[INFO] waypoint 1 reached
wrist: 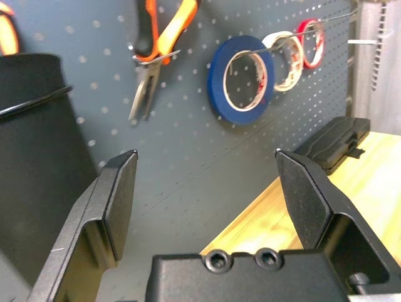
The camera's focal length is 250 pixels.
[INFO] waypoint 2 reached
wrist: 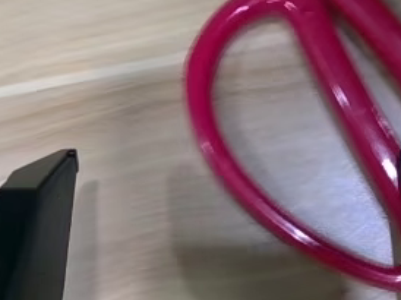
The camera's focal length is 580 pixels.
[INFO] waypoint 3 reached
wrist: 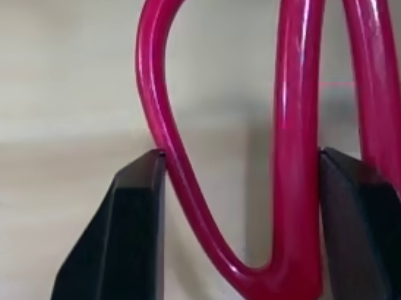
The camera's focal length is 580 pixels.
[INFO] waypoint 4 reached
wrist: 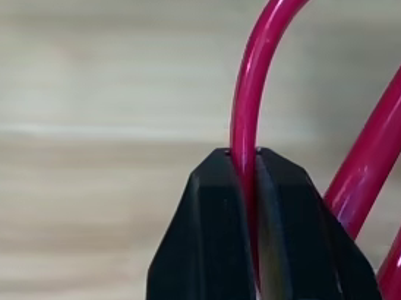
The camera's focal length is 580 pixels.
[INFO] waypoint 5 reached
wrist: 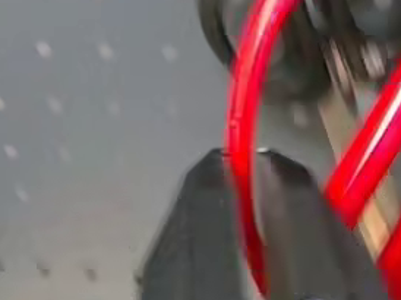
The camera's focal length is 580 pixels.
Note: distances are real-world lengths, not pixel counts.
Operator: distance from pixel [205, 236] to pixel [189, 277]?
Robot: ~0.010 m
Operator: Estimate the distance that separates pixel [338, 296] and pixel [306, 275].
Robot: ~0.006 m
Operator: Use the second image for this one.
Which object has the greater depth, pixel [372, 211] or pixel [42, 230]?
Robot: pixel [372, 211]
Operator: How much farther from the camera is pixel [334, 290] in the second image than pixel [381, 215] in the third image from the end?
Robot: 0.036 m
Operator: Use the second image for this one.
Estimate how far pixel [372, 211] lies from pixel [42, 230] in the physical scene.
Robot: ~0.080 m
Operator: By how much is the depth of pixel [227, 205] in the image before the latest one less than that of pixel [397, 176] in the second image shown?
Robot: 0.030 m
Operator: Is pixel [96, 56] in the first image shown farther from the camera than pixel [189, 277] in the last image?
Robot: yes
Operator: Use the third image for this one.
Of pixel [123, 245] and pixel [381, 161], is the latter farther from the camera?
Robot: yes
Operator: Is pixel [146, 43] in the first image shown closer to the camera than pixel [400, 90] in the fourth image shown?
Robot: no
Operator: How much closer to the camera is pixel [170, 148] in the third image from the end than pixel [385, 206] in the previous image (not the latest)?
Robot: 0.090 m
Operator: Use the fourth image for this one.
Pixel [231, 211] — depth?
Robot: ~0.101 m
